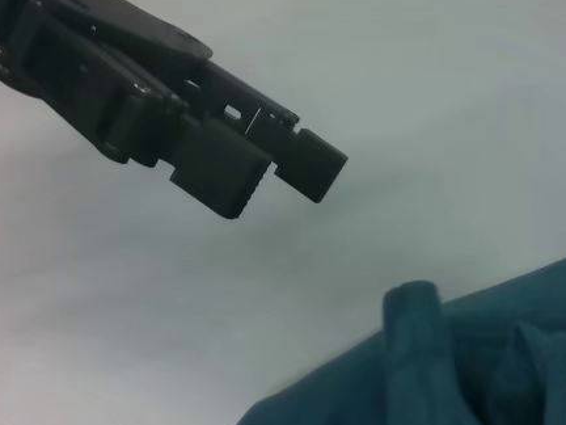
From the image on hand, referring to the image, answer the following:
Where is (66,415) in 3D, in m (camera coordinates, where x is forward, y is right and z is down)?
(0.293, -0.078, 0.073)

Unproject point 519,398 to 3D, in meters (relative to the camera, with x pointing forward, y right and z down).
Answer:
(0.250, 0.076, 0.060)

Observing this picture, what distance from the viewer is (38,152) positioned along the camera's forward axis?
0.41 meters

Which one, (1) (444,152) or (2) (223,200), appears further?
(1) (444,152)

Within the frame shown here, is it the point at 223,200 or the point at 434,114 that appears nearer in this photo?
the point at 223,200

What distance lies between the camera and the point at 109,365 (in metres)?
0.31

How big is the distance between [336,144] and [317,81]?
0.06 m

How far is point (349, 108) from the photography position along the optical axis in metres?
0.41

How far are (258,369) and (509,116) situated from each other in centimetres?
18.4

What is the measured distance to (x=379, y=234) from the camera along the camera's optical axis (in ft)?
1.12

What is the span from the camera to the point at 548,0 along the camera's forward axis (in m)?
0.46

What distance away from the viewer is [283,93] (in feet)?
1.38

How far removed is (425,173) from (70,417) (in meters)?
0.18

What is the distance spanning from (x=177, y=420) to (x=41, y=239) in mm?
119

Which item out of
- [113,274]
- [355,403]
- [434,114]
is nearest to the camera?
[355,403]

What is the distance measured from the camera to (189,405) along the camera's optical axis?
0.952 feet

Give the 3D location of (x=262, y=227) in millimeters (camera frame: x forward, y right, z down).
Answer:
(351, -9, 7)

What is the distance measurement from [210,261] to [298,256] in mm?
38

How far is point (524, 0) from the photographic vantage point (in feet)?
1.52

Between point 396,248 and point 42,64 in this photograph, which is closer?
point 42,64

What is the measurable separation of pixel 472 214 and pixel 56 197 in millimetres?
191

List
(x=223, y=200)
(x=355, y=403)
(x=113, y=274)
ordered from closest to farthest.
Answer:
(x=223, y=200) → (x=355, y=403) → (x=113, y=274)

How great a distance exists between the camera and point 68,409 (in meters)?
0.29
